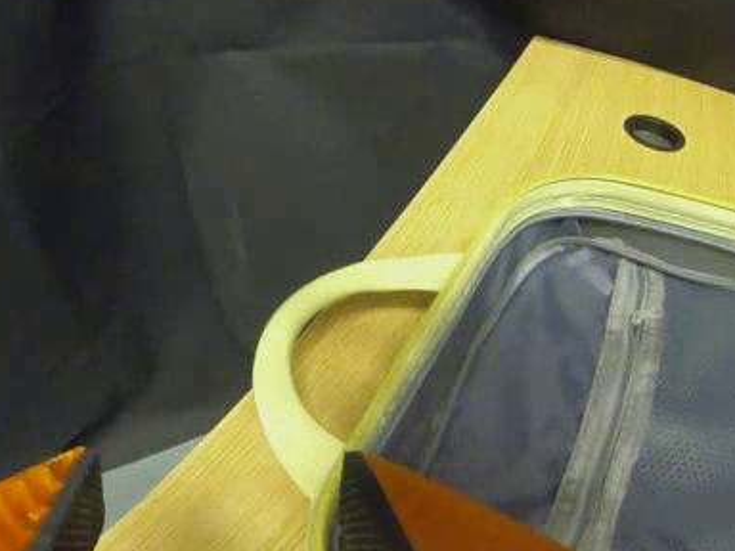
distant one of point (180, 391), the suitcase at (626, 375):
Point (180, 391)
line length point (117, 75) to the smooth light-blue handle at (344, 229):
Not in view
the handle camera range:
31.2 cm
